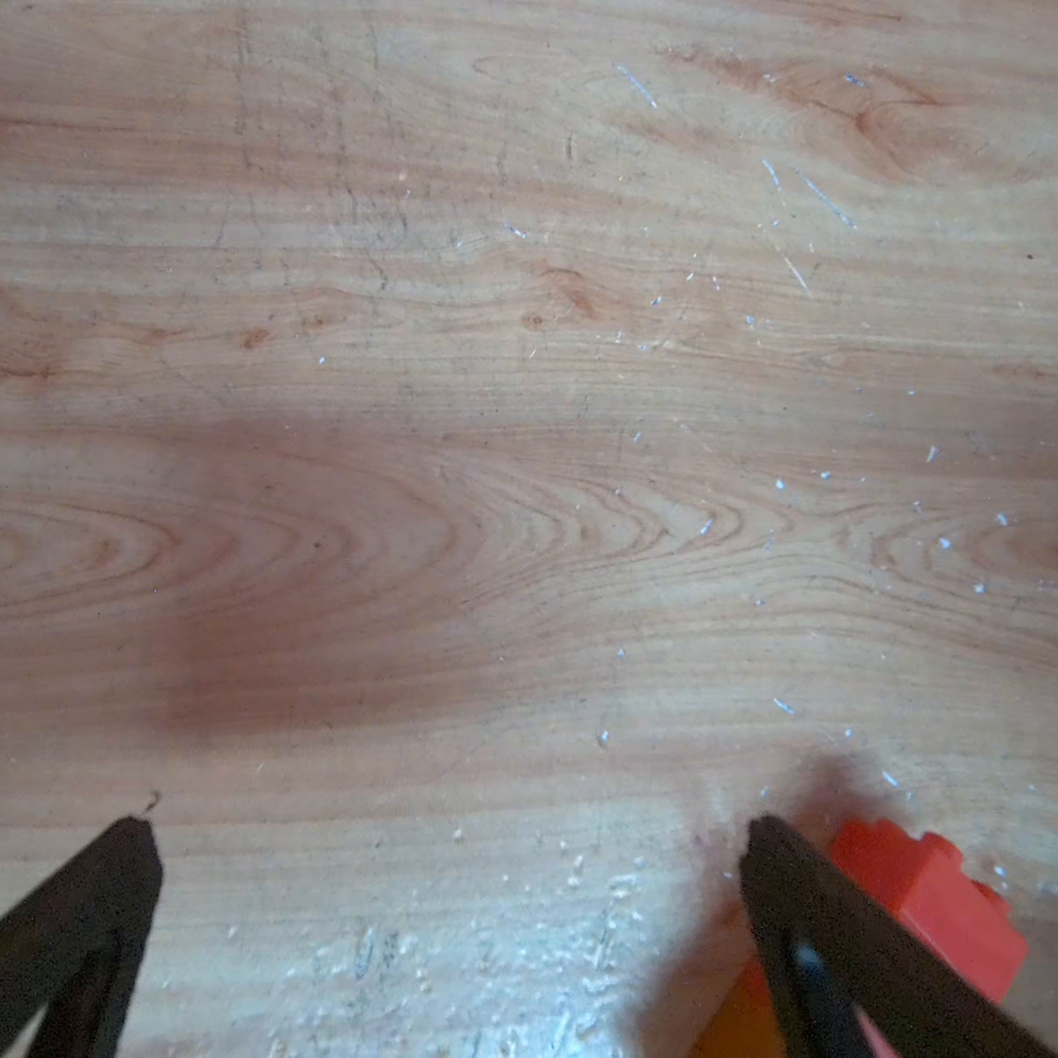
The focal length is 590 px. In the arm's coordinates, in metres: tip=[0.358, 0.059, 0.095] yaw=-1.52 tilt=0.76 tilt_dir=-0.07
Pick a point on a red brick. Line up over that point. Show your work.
Red brick: at (918, 896)
Spot straight below the gripper: (413, 781)
Gap right in the picture ≈ 0.128 m
Gap up in the picture ≈ -0.025 m
Picture right, in the arm's axes = (cos(yaw), sin(yaw)) = (cos(-1.52), sin(-1.52)) = (0.051, -0.999)
Picture up, in the arm's axes = (-sin(yaw), cos(yaw)) = (0.999, 0.051)
Move = gap right * picture right + gap up * picture up = 0.128 * (0.051, -0.999) + (-0.025) * (0.999, 0.051) = (-0.018, -0.129) m
New position = tip + move = (0.358, 0.059) + (-0.018, -0.129) = (0.340, -0.070) m
Length of the move = sqrt((-0.018)^2 + (-0.129)^2) = 0.130 m
Lined up before the move (within 0.02 m)? 0.130 >= 0.02, so no
